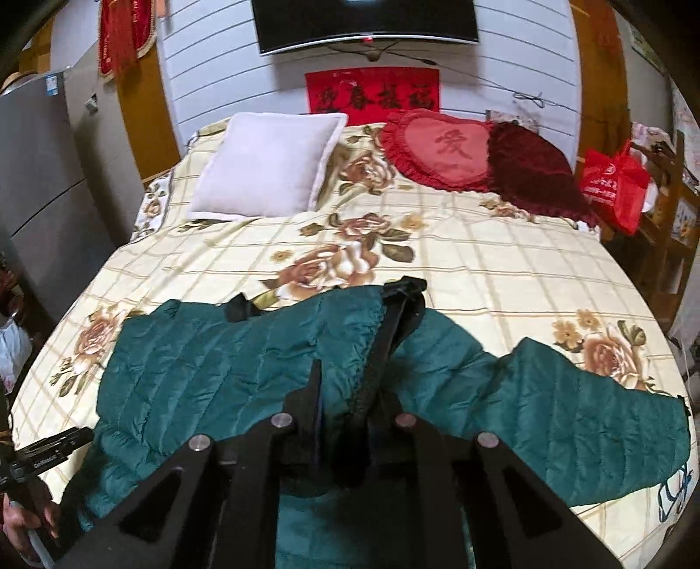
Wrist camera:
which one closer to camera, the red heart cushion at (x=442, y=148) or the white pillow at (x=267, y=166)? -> The white pillow, it seems.
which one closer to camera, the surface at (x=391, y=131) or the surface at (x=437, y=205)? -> The surface at (x=437, y=205), it seems.
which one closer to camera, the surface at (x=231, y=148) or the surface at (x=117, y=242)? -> The surface at (x=231, y=148), it seems.
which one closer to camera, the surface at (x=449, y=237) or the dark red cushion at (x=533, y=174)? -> The surface at (x=449, y=237), it seems.
